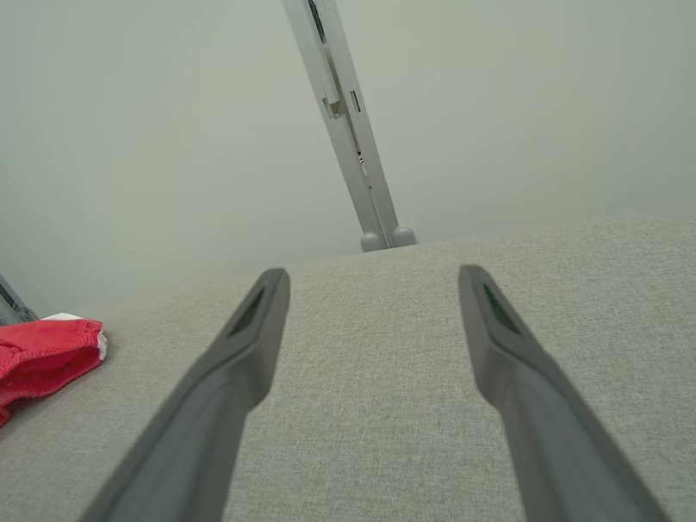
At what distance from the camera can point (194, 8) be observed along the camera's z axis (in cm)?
69.0

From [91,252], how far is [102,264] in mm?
36

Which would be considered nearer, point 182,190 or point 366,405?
point 366,405

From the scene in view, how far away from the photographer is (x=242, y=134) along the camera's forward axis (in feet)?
2.585

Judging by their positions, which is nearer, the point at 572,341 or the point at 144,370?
the point at 572,341

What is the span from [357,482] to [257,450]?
76mm

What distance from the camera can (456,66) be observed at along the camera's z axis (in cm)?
64.3

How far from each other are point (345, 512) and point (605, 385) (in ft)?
0.528

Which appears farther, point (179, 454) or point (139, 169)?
point (139, 169)

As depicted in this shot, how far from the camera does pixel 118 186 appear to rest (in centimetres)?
91.2

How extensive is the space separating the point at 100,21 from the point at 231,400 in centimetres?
90.1

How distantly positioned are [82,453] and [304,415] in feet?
0.624

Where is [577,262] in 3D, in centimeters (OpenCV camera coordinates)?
(19.1, 0.1, 34.7)

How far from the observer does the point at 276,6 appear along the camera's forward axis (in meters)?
0.661

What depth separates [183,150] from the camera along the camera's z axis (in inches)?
32.77

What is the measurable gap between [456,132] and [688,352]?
1.728ft

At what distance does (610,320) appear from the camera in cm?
27.8

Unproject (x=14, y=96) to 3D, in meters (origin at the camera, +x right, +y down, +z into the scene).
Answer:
(-0.685, -0.337, 0.854)

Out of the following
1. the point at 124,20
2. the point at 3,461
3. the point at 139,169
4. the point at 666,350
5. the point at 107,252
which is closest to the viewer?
the point at 666,350

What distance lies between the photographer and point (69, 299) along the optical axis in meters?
1.131

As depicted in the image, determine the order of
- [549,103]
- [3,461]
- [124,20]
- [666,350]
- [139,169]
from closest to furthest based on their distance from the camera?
[666,350] → [3,461] → [549,103] → [124,20] → [139,169]

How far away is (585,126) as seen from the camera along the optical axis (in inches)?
25.26

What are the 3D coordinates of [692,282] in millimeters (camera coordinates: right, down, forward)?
(239, 15, 285)
